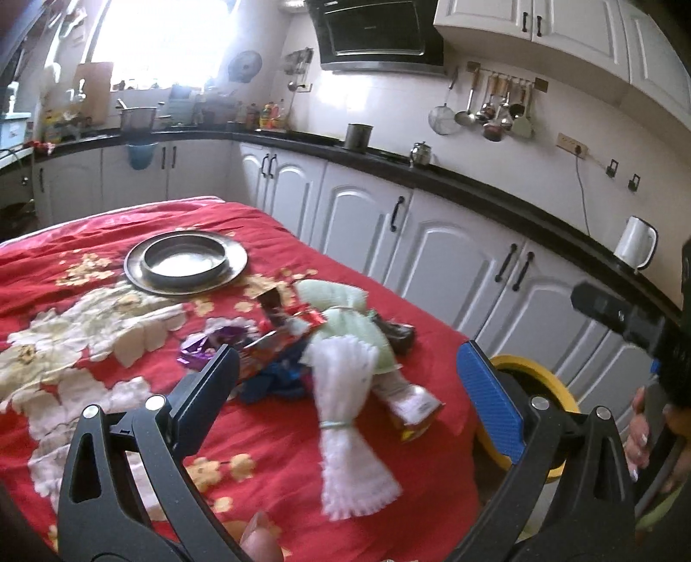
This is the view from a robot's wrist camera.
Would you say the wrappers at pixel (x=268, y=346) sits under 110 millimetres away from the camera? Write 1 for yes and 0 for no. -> 0
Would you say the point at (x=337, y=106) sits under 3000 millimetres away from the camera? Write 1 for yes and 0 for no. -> 1
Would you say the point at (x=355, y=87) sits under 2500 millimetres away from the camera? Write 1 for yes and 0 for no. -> 1
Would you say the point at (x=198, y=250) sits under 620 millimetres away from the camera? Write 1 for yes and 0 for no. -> 1
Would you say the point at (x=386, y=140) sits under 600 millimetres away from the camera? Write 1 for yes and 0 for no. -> 0
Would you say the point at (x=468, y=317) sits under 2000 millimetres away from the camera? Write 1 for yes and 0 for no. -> 1
